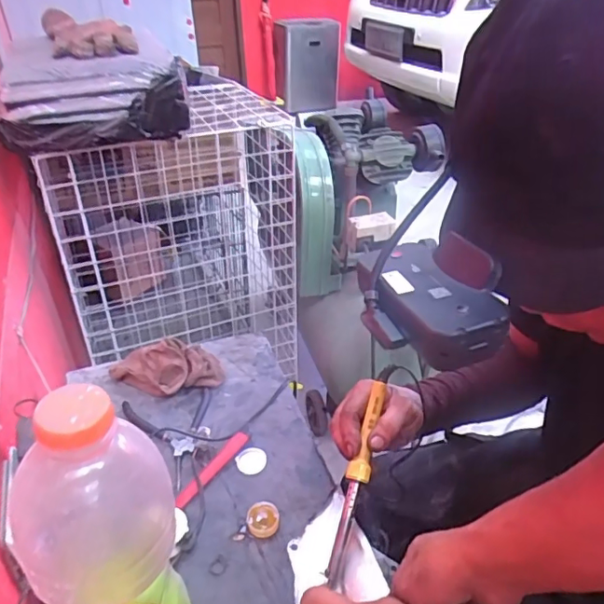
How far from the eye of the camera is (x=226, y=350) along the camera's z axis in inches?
31.66

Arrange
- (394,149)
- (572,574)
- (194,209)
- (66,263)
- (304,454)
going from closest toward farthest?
(572,574), (304,454), (66,263), (394,149), (194,209)

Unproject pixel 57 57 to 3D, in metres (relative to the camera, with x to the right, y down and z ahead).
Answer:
(-0.381, -0.381, 0.840)

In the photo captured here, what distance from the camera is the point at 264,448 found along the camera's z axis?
642 millimetres

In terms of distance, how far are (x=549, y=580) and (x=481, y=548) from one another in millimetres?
46

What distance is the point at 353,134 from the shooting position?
4.210ft

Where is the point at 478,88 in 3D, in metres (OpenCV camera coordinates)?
(0.095, -0.115, 0.291)

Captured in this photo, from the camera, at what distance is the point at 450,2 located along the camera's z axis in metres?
2.46

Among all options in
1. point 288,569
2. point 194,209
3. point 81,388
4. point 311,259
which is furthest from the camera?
point 194,209

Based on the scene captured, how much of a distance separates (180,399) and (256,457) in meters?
0.15

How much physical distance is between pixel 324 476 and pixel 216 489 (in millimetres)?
122

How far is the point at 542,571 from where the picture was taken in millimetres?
358

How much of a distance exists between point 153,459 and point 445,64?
2.72 meters

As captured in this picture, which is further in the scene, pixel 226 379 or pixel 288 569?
pixel 226 379

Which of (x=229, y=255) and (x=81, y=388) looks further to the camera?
(x=229, y=255)

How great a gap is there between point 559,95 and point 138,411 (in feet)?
1.98

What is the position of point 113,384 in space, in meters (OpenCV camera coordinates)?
(-0.255, 0.112, 0.729)

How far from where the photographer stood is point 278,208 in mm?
1153

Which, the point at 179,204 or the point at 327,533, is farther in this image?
the point at 179,204

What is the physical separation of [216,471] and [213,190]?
911 millimetres

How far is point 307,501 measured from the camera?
58.6 cm

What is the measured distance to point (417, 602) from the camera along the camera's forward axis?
42.1cm

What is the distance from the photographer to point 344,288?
51.90 inches
